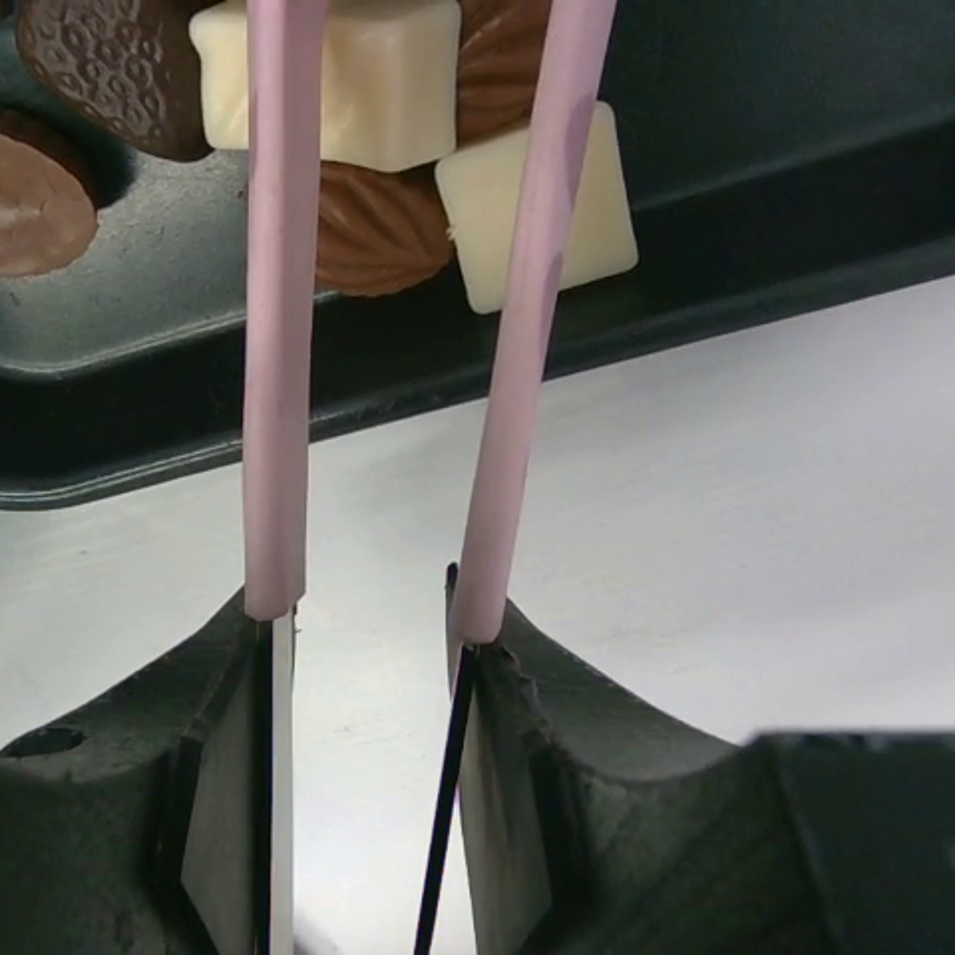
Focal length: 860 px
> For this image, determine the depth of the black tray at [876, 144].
14.2 cm
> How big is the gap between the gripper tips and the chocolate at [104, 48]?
9.1 cm
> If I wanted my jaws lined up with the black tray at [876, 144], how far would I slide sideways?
right by 8.5 cm
